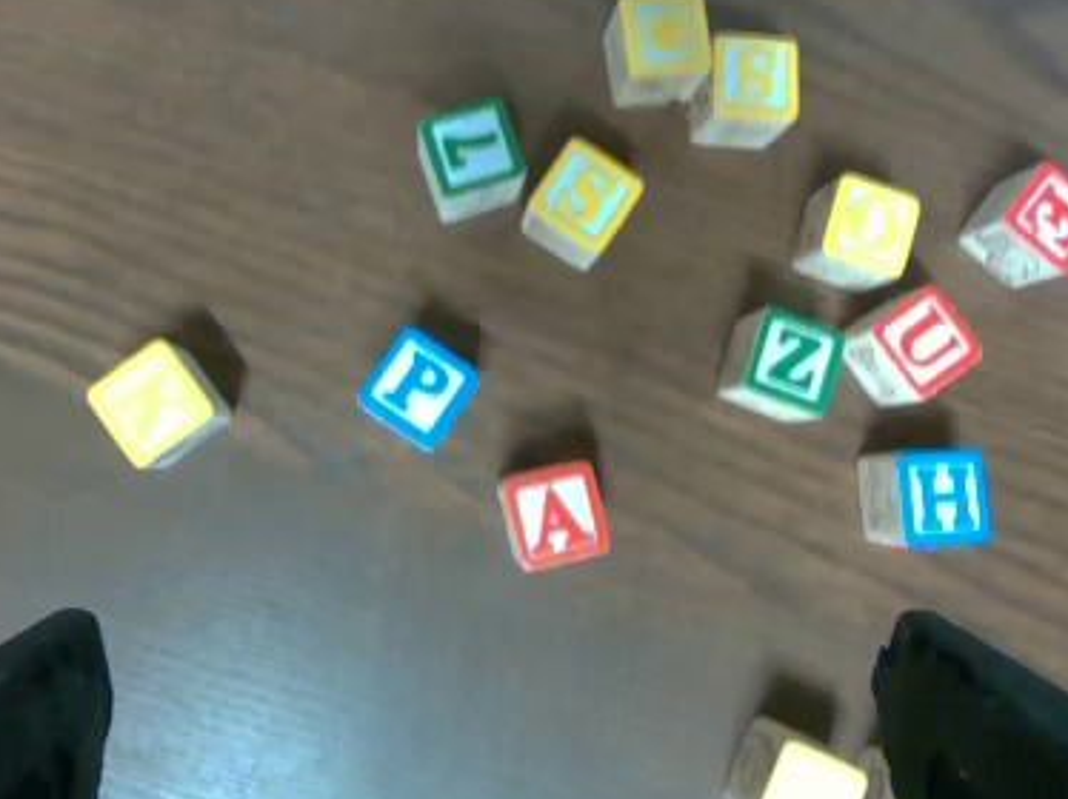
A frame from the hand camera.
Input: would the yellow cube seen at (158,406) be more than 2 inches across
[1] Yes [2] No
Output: 2
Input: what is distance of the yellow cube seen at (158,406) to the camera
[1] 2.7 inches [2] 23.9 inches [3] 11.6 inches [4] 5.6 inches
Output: 3
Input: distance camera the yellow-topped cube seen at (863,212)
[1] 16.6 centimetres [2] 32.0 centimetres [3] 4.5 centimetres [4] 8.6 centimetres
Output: 2
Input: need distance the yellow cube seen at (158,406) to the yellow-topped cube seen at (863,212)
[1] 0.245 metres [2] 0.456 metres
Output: 1
